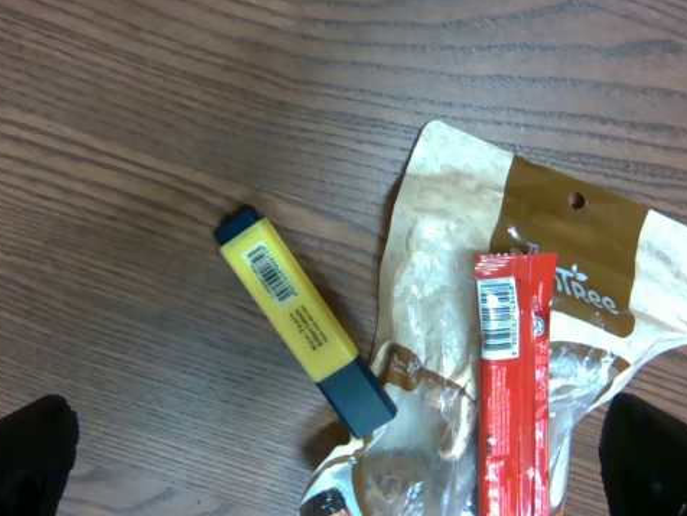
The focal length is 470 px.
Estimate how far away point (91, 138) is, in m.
0.208
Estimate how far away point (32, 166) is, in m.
0.210
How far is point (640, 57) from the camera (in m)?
0.206
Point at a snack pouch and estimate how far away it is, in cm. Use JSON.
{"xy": [484, 203], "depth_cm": 20.2}
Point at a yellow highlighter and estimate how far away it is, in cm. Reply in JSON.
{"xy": [259, 256], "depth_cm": 20.4}
